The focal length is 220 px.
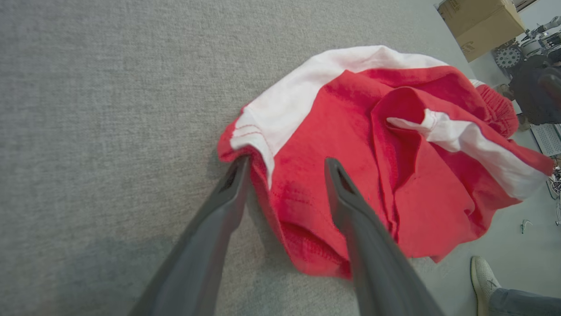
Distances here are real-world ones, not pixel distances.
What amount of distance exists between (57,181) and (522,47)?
9.561ft

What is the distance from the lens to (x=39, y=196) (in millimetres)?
76

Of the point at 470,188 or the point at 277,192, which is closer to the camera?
the point at 277,192

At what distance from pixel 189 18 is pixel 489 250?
4.084 ft

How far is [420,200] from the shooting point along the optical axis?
164 mm

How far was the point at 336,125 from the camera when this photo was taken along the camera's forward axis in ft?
0.494

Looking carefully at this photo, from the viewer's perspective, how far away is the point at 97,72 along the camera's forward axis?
0.306ft

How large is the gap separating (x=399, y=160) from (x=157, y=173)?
157 mm

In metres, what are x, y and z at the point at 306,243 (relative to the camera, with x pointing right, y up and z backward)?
(0.014, -0.047, -0.121)

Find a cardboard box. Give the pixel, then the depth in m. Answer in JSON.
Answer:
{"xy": [480, 18], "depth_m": 0.793}

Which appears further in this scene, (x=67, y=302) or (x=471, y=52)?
(x=471, y=52)

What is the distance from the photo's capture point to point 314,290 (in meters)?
0.127

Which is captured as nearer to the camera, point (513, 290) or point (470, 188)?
point (470, 188)

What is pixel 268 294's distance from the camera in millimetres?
112

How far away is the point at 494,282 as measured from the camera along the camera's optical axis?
0.703m

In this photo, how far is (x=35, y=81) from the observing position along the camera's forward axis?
0.082 metres

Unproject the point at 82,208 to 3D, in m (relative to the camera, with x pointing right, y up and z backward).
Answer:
(-0.076, -0.019, -0.082)

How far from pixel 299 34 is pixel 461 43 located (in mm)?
1144
